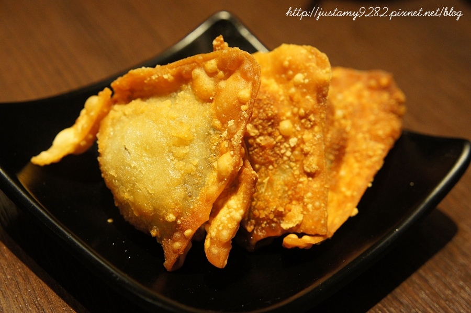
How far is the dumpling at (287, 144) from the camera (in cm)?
29.8
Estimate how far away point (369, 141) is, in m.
0.305
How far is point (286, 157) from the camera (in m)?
0.287
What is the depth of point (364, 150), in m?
0.305
